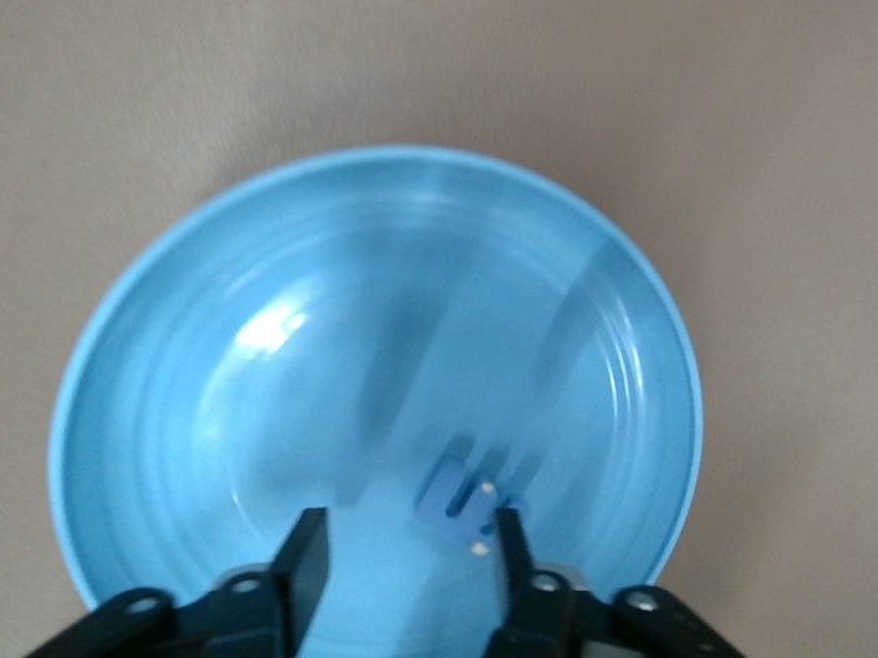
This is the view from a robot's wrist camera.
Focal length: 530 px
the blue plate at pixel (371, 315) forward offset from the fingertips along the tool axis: 10 millimeters.
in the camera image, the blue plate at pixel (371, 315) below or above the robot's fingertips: Above.
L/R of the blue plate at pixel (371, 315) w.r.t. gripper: Left.
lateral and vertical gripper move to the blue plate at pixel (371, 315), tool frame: Left: 12 millimeters, up: 68 millimeters.
